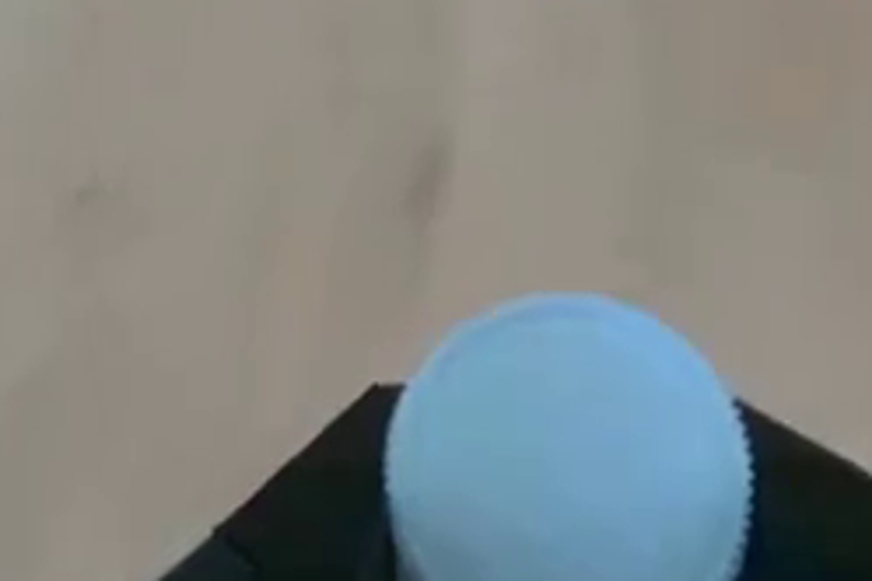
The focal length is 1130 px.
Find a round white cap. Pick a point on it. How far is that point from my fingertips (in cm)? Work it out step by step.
Where the fingertips would meet: at (541, 429), depth ~ 10.9 cm
Round white cap: at (565, 376), depth ~ 8.2 cm
Ahead = object depth - fingertip depth = 8.2 - 10.9 = -2.7 cm
Right of the fingertips ~ -0.1 cm
Down from the fingertips ~ -0.8 cm
Distance = sqrt(ahead**2 + right**2 + down**2) = sqrt((-2.7)**2 + (-0.1)**2 + (-0.8)**2) = 2.8 cm
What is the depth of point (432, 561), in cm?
7.9
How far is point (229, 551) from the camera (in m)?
0.07
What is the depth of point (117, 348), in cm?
27.7
